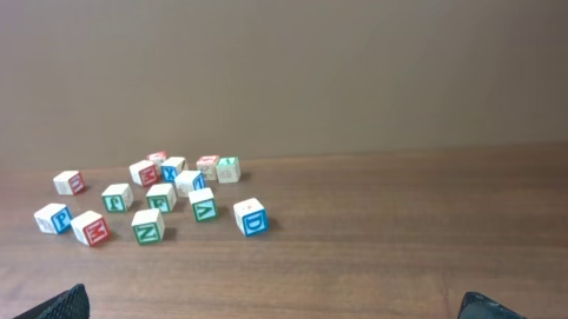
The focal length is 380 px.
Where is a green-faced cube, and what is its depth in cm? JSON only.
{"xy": [160, 195], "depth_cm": 52.2}
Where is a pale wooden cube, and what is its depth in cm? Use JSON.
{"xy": [53, 217], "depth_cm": 50.9}
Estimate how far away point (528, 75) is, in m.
0.55
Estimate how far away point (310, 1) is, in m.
0.54
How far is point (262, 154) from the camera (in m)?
0.67
